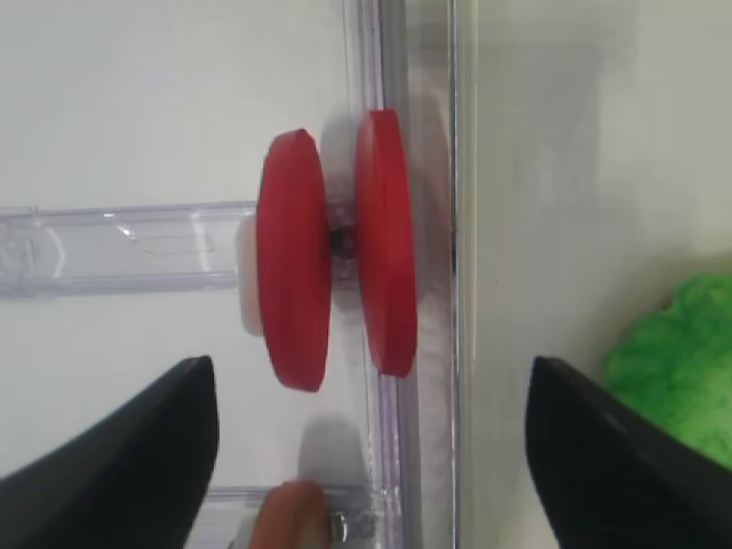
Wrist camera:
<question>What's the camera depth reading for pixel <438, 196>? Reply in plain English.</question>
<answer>The camera sees pixel <438, 196> at a depth of 21.5 centimetres.</answer>
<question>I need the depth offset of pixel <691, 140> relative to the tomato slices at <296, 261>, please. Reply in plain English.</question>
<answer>Subtracting the depth of the tomato slices at <296, 261> from that of pixel <691, 140> gives 5.8 centimetres.</answer>
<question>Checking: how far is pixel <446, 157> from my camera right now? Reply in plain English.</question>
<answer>Pixel <446, 157> is at a depth of 21.2 centimetres.</answer>
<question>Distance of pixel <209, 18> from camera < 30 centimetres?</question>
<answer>yes</answer>
